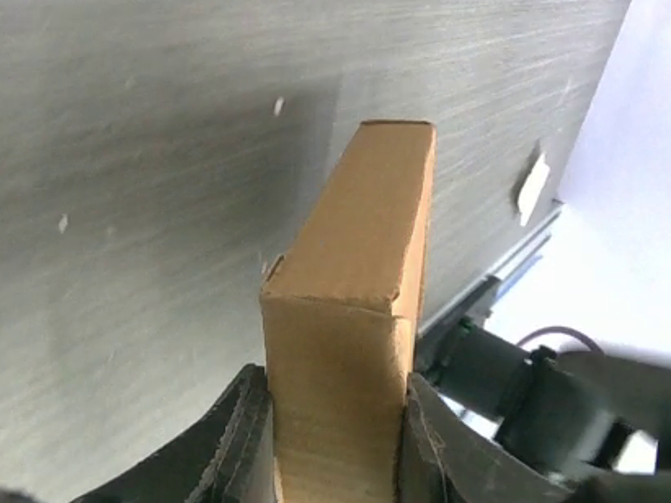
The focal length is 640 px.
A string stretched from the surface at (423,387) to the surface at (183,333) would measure 4.5 inches.
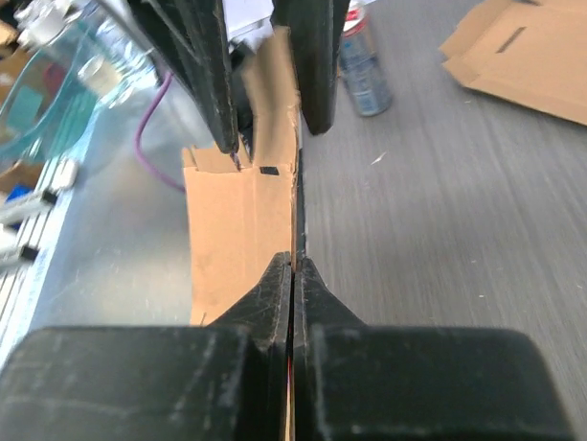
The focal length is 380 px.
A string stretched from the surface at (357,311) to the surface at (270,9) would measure 23.3 inches.
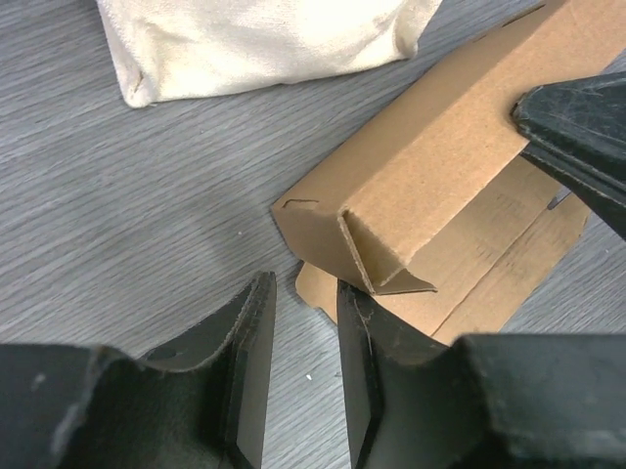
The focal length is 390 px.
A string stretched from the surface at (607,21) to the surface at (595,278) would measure 6.6 inches.
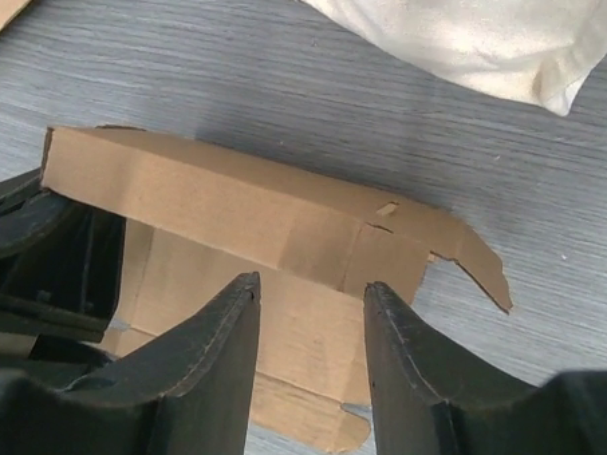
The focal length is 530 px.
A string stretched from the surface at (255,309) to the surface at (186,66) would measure 7.5 inches.
